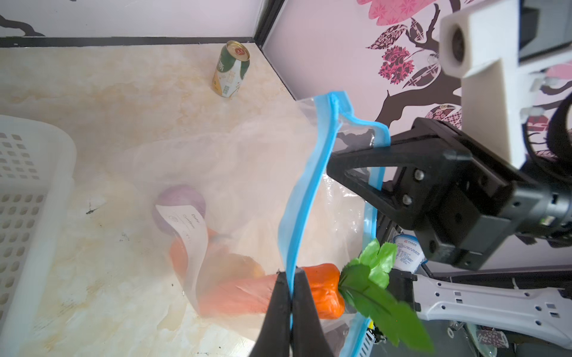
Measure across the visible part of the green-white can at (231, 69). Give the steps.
Real size ≈ 6.5 cm
Edge pixels: (216, 65), (245, 73)
Size in pixels = sqrt((245 - 216)^2 + (73 - 65)^2) = 30 px
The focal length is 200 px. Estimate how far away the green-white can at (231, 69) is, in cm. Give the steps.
Depth = focal length * real size / size in pixels = 200 * 6.5 / 30 = 43.3 cm
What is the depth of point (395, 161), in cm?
14.1
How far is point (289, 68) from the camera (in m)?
0.726
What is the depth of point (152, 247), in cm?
32.0
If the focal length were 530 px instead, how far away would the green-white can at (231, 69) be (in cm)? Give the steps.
Depth = focal length * real size / size in pixels = 530 * 6.5 / 30 = 114.8 cm
